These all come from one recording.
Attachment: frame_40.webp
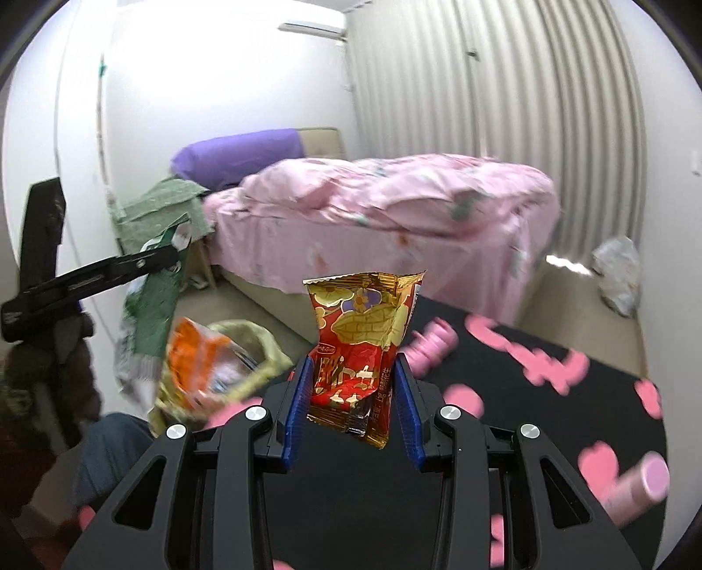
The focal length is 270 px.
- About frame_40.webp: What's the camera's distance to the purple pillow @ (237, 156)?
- 1775 mm
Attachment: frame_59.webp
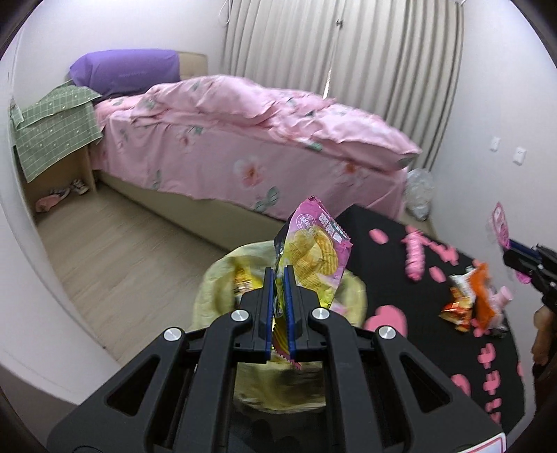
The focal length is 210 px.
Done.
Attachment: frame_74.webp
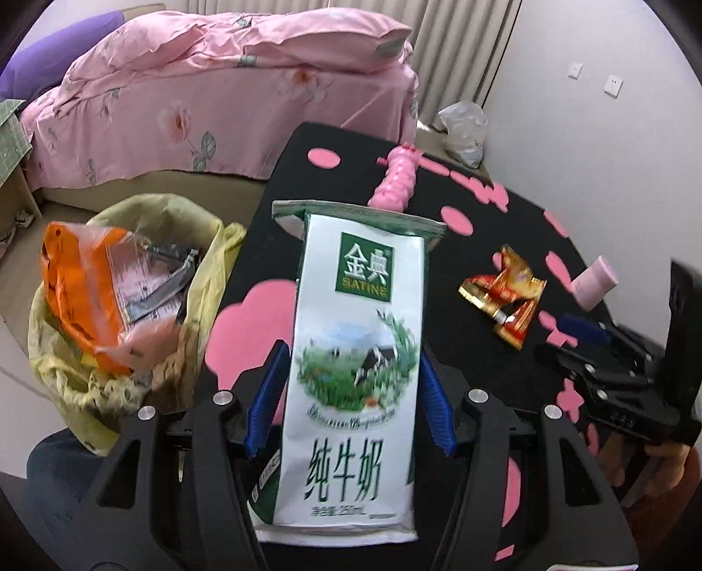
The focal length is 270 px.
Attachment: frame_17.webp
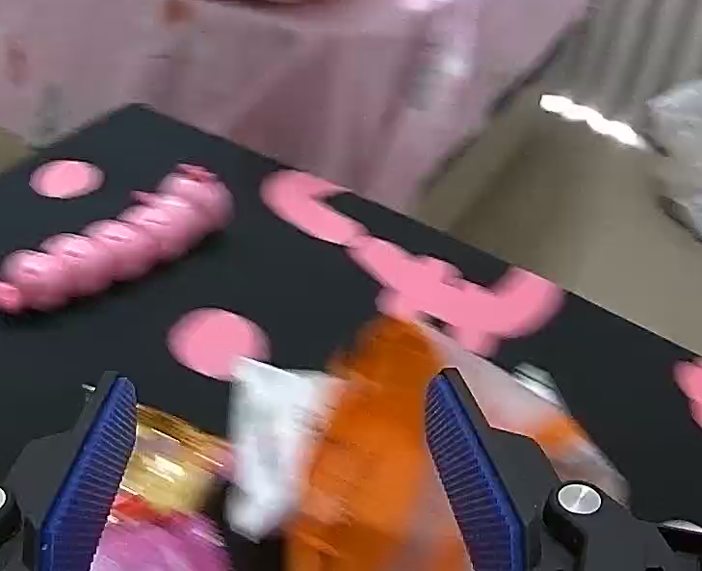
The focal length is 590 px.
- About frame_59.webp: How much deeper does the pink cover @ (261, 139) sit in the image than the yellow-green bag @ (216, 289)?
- 358 mm
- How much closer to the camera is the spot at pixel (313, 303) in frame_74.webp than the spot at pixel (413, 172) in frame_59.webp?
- 1614 mm
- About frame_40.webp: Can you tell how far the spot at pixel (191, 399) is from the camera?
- 301 mm
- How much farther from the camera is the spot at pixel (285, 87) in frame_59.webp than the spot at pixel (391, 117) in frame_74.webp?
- 1671 mm
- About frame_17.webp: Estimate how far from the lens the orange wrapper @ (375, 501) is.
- 197 mm
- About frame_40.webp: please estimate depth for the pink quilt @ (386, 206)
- 546 mm
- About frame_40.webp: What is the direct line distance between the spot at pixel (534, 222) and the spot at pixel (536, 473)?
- 861 mm
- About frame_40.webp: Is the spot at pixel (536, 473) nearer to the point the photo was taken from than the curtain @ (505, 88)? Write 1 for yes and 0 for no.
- 1
